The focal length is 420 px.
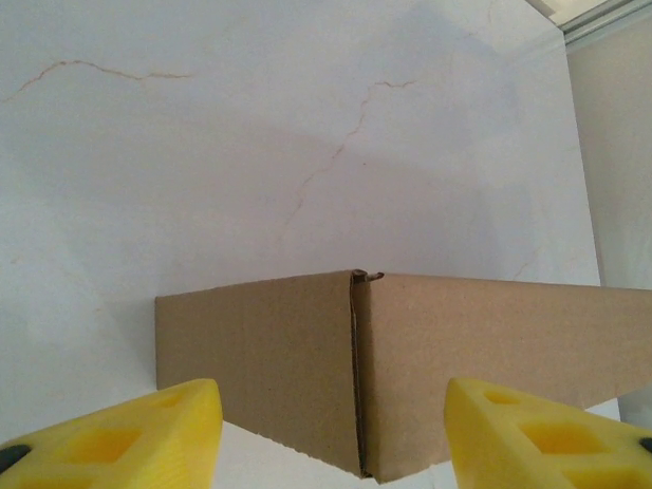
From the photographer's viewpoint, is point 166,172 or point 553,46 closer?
point 166,172

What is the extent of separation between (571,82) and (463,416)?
0.832 metres

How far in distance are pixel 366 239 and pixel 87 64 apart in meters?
0.214

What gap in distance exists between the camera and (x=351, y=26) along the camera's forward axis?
0.357 m

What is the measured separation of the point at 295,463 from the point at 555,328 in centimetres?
17.9

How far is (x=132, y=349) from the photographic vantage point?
214 mm

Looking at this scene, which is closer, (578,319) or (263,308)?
(263,308)

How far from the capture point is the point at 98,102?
221 mm

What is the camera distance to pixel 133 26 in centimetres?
23.8

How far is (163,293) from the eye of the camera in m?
0.228

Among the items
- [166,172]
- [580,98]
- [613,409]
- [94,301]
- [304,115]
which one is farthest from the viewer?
[580,98]

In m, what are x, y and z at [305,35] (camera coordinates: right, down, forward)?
(-0.016, -0.163, 0.322)

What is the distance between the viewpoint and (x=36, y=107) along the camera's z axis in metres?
0.203

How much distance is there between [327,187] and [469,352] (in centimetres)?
20.3

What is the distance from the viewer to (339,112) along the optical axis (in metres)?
0.333

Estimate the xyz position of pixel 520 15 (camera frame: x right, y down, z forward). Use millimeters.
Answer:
(277, -327, 586)

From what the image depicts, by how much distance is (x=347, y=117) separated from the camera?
0.337 meters

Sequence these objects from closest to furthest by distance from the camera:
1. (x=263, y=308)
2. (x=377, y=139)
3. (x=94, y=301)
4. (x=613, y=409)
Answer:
(x=263, y=308) < (x=94, y=301) < (x=377, y=139) < (x=613, y=409)

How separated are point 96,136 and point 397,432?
208mm

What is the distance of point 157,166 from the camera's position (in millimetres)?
236

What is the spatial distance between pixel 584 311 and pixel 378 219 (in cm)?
17.8

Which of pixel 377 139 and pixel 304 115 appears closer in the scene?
pixel 304 115

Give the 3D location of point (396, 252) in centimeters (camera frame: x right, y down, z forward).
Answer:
(6.0, 0.7, 35.0)
